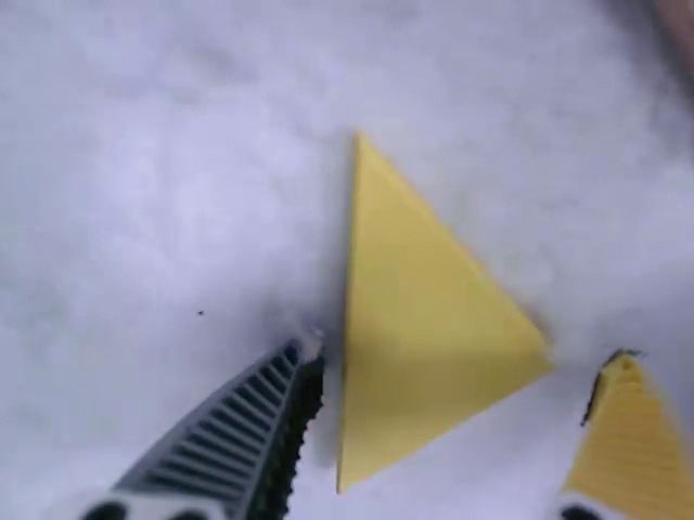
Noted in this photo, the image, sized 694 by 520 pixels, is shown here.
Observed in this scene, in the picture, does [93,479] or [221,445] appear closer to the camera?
[221,445]

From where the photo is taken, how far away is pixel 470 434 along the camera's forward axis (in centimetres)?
13.6

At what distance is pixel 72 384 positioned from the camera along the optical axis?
0.13 meters

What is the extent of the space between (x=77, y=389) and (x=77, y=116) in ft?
0.26

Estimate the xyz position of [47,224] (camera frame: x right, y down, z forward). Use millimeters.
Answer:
(-62, -6, 107)

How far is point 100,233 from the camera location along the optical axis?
0.11m

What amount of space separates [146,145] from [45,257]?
3.8 cm

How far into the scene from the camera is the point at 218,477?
8.2cm

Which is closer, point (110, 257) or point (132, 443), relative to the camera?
point (110, 257)

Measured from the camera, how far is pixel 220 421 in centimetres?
9.3

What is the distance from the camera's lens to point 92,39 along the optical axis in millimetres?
87

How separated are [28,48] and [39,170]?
2.4 centimetres

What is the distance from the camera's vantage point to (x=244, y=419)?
9.4 centimetres

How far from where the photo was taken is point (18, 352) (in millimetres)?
127

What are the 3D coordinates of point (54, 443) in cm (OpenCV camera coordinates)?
(-8.3, 5.6, 14.7)

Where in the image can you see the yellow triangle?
(419, 313)

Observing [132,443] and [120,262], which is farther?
[132,443]

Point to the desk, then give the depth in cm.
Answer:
(163, 163), 10.0 cm

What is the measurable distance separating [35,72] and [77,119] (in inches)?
0.41
